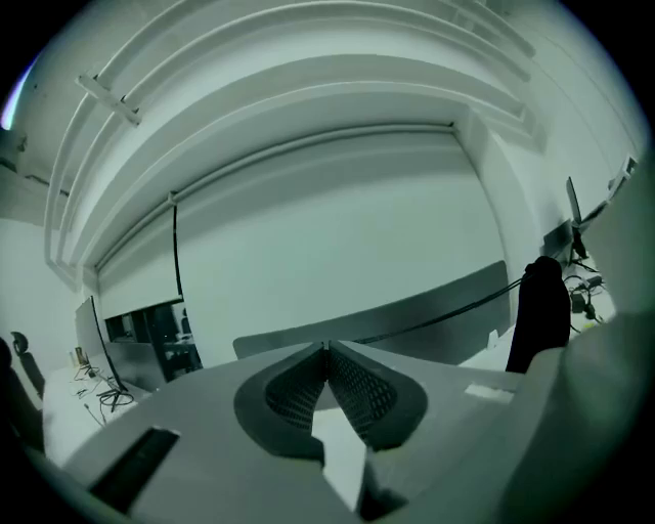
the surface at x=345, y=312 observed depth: 59.2 cm.
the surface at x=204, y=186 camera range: 67.1 cm.
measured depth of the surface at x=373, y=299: 59.2 cm.
